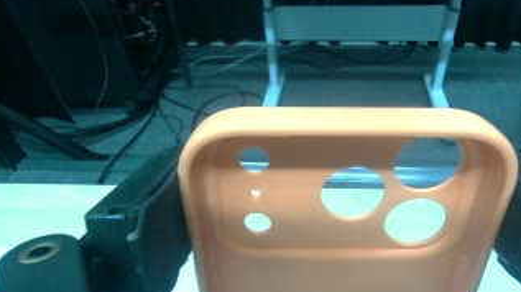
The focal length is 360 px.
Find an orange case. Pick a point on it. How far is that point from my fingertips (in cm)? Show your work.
Where the fingertips would meet: at (329, 166), depth ≈ 11.2 cm
Orange case: at (316, 281), depth ≈ 9.6 cm
Ahead = object depth - fingertip depth = 9.6 - 11.2 = -1.6 cm
Right of the fingertips ≈ -0.5 cm
Down from the fingertips ≈ 3.0 cm
Total distance = √(ahead² + right² + down²) = √((-1.6)² + (-0.5)² + 3.0²) = 3.4 cm
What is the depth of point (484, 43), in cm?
203.9
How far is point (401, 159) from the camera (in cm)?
138.6
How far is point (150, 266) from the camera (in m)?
0.070
